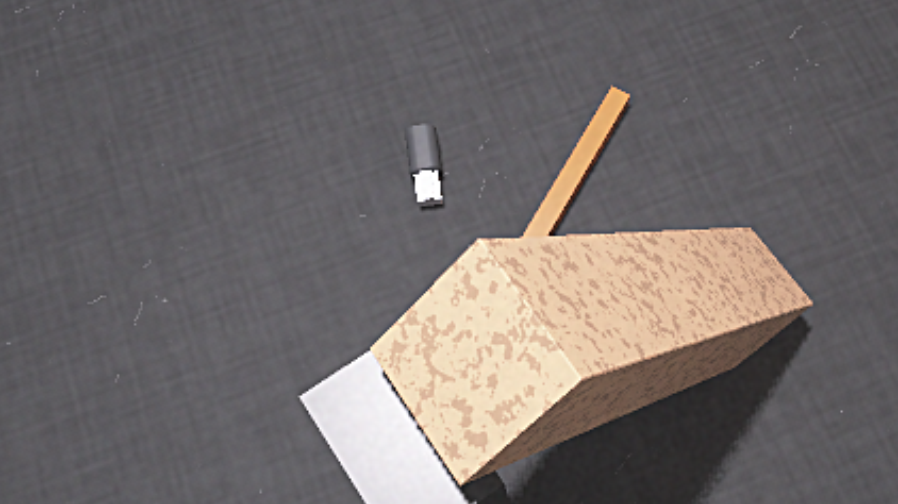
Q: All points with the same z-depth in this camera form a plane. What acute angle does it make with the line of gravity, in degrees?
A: 69
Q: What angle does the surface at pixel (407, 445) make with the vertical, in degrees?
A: 90
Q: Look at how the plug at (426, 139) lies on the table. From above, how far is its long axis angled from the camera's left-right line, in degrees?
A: 83
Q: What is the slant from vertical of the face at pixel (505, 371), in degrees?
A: 54
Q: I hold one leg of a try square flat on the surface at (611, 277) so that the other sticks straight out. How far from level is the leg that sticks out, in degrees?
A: 36
